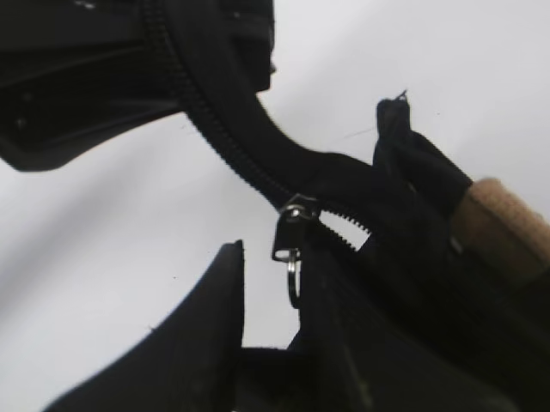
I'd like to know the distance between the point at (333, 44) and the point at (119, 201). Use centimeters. About 20.7 centimeters, straight-line.
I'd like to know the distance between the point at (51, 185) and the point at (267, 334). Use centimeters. About 22.7 centimeters, straight-line.
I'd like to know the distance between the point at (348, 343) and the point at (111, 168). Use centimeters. About 31.4 centimeters, straight-line.
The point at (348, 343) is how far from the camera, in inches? I'd say 2.8 inches.
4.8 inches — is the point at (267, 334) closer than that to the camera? No.
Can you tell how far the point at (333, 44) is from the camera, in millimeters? About 326 millimeters from the camera.
